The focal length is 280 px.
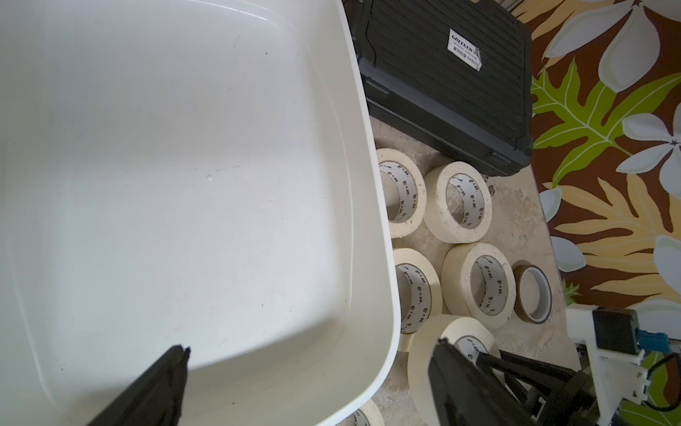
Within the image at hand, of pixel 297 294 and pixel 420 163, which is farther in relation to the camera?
pixel 420 163

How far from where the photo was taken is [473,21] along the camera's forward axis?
0.47m

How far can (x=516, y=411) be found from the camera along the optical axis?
0.238 feet

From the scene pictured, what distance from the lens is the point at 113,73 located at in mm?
277

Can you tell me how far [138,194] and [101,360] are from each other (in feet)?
0.47

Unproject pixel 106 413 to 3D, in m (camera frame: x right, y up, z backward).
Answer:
(-0.055, -0.044, -0.064)

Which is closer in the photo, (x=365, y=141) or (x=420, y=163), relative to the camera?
(x=365, y=141)

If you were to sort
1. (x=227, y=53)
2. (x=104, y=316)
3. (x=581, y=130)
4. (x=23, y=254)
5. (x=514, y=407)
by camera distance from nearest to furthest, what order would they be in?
(x=514, y=407), (x=23, y=254), (x=104, y=316), (x=227, y=53), (x=581, y=130)

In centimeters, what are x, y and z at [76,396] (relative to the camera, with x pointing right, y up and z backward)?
(-22.2, -14.4, -22.4)

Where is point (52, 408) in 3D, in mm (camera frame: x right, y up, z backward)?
(-224, -142, -207)

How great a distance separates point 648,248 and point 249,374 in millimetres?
687

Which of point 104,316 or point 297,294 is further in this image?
point 297,294

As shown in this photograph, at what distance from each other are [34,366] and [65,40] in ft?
0.93

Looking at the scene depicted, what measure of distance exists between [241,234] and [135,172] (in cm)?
12.4

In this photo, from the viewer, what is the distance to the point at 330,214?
0.37 metres

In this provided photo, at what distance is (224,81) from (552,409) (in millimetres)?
469

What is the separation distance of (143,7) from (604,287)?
2.868ft

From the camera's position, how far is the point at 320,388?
0.928 feet

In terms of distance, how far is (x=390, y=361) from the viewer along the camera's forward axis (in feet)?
0.93

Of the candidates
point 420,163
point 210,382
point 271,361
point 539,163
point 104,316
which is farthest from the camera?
point 539,163

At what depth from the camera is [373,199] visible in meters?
0.31

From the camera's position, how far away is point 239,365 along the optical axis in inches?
11.72

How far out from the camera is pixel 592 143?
1.957ft
